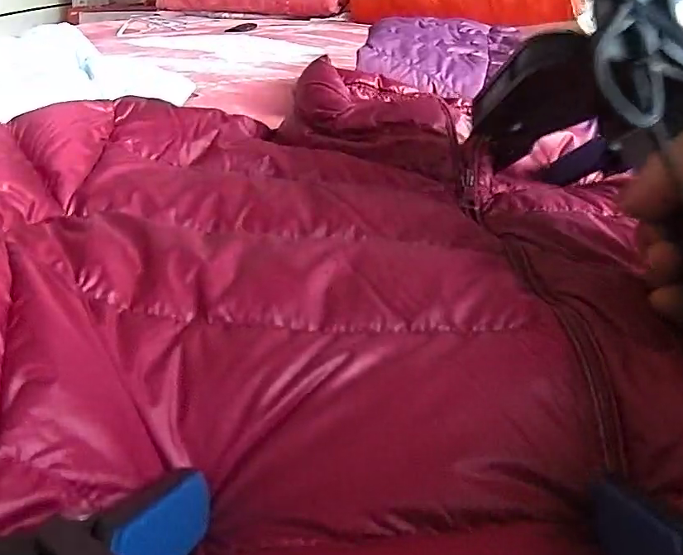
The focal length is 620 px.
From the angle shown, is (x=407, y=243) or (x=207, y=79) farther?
(x=207, y=79)

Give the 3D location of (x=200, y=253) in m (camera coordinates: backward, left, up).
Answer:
(-0.193, 0.045, 0.008)

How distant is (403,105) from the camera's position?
0.312m

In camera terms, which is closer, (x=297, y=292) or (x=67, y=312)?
(x=67, y=312)

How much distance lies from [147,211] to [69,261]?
0.051 meters

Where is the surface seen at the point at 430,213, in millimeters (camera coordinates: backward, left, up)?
(-246, -35, 26)

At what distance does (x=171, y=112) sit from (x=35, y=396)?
19.8 cm

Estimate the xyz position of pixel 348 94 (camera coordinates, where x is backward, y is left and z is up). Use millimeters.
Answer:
(-327, -2, 100)

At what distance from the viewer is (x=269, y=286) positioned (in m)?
0.184

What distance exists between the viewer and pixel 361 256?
20.4 centimetres

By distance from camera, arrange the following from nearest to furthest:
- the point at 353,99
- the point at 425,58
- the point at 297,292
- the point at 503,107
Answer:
the point at 297,292 → the point at 503,107 → the point at 353,99 → the point at 425,58

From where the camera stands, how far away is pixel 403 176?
28.3cm

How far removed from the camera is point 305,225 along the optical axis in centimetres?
22.8

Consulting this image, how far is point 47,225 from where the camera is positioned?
7.96 inches

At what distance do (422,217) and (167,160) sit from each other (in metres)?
0.120

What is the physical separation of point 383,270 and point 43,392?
4.36 inches

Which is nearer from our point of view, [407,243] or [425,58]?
[407,243]

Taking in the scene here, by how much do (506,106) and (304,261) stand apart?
0.417 feet

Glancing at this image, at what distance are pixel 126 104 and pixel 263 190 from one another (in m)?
0.117

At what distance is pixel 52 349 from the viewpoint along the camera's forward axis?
0.143 m

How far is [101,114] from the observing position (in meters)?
0.288

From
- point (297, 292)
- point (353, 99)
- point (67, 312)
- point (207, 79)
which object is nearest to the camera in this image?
point (67, 312)

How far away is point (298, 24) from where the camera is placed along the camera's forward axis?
1253 millimetres
